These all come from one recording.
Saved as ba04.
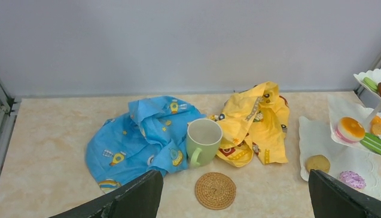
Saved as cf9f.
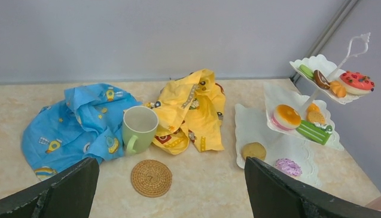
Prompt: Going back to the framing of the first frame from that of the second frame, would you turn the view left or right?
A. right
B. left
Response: B. left

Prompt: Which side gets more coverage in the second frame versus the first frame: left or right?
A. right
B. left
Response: A. right

